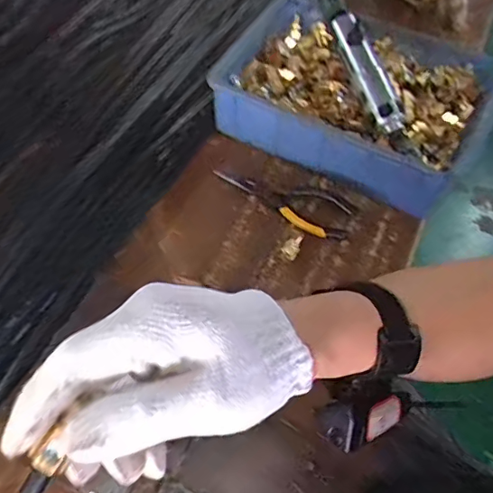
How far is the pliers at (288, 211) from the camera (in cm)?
59.0
